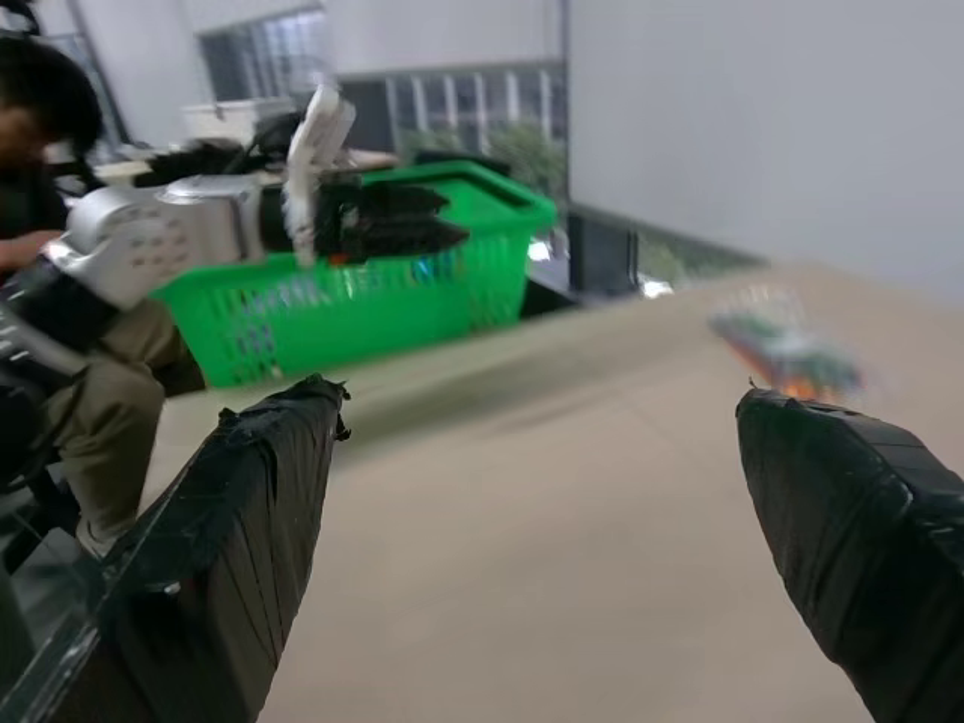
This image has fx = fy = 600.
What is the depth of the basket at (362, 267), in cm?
52.0
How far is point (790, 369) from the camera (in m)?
0.471
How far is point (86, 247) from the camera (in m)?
0.335
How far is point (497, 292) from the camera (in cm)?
58.3
